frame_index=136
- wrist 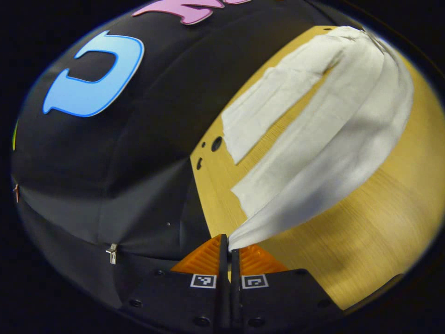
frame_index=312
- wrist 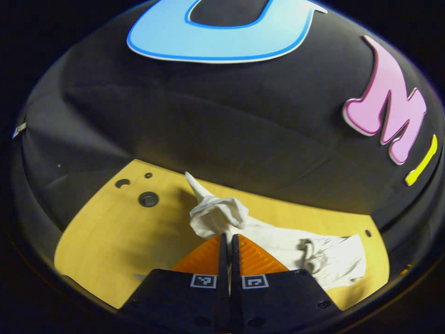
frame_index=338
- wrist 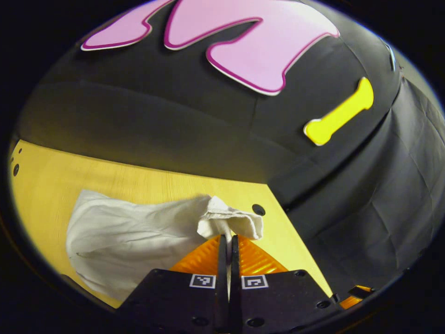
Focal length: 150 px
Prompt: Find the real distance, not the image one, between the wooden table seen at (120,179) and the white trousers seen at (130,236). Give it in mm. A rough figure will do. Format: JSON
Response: {"value_mm": 176}

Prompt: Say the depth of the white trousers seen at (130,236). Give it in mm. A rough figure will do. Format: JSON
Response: {"value_mm": 202}

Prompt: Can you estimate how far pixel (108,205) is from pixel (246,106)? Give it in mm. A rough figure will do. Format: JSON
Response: {"value_mm": 357}

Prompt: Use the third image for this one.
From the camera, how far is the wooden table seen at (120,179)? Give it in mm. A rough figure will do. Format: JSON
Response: {"value_mm": 310}

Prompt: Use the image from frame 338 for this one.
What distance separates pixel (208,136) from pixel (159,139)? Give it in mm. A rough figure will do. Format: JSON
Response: {"value_mm": 101}

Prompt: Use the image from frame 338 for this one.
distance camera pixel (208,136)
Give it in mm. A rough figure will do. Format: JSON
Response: {"value_mm": 294}

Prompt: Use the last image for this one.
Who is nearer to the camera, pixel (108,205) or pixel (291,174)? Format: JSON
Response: {"value": "pixel (108,205)"}

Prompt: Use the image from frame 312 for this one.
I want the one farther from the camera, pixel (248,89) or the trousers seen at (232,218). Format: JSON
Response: {"value": "pixel (248,89)"}

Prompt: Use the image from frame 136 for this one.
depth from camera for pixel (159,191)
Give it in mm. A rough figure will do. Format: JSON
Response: {"value_mm": 563}

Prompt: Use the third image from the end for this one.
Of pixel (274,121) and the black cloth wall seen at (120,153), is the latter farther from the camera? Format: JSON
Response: {"value": true}

